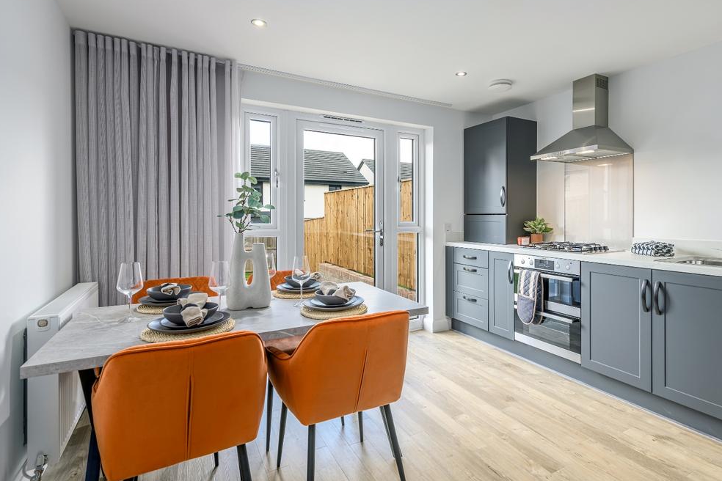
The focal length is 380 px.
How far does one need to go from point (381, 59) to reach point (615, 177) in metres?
2.24

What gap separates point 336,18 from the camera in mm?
2350

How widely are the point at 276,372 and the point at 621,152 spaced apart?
3.16 meters

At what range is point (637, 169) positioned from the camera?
315 centimetres

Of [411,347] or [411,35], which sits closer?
[411,35]

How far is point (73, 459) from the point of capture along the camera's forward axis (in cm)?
195

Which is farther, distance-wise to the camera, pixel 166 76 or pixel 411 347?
pixel 411 347

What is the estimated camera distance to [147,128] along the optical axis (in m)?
2.69

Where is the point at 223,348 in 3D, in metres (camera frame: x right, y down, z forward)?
(-0.43, 0.34, 1.19)

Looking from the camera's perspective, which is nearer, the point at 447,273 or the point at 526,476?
the point at 526,476

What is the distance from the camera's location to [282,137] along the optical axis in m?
3.47

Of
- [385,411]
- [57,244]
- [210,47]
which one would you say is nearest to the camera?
[385,411]

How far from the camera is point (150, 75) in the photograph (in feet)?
8.80

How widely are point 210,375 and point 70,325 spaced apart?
784 millimetres

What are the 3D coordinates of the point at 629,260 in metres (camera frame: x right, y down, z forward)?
(1.76, 0.13, 2.52)

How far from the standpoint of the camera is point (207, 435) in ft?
4.10

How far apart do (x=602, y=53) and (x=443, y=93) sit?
1.34 metres

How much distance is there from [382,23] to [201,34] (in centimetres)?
122

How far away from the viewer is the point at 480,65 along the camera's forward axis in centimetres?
305

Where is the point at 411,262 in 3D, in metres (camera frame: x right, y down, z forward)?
(0.56, 0.25, 4.27)

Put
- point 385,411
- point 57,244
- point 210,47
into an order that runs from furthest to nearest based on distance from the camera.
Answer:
point 210,47
point 57,244
point 385,411

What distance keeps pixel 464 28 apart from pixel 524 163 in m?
1.87

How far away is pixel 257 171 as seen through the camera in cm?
338
